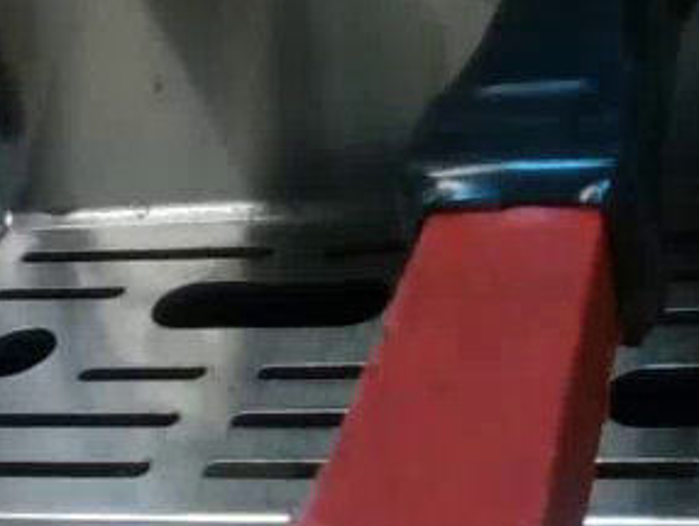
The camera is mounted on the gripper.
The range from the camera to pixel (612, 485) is 26.1 centimetres.
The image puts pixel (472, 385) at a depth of 13.2 centimetres.
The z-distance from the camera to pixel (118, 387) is 32.2 centimetres.
